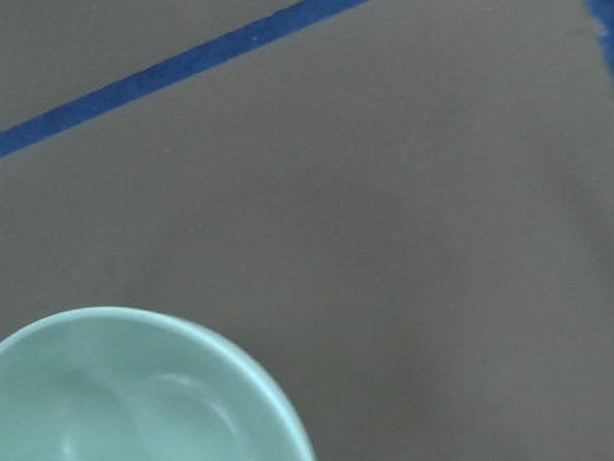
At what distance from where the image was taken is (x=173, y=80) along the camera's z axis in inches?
9.97

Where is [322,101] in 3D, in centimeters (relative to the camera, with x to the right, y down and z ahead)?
(0.6, -4.8, 24.3)

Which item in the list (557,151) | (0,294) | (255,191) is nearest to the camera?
(557,151)

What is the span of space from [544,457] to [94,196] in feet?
0.640

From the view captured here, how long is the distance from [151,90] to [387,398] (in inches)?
5.87

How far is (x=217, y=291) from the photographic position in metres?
0.251

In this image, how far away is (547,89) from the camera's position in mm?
228

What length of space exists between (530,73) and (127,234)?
0.530 feet

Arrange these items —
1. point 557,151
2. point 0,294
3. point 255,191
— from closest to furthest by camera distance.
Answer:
point 557,151, point 255,191, point 0,294

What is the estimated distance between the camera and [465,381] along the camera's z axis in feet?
0.771

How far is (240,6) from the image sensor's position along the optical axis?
24.8cm

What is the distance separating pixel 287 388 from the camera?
0.247 metres

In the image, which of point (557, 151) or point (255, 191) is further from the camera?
point (255, 191)

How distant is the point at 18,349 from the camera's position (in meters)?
0.209

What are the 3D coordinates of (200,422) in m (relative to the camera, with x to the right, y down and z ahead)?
(-0.040, 0.072, 0.241)

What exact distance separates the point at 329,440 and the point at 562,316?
0.310 feet

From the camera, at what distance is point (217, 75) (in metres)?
0.250

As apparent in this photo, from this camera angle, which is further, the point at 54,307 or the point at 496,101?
the point at 54,307

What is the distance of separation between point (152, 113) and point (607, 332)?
7.25 inches

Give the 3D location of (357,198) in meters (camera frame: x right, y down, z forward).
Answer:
(0.018, -0.012, 0.241)

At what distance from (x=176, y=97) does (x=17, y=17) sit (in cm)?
8.0

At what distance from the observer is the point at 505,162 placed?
231mm

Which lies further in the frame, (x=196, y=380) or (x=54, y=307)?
(x=54, y=307)
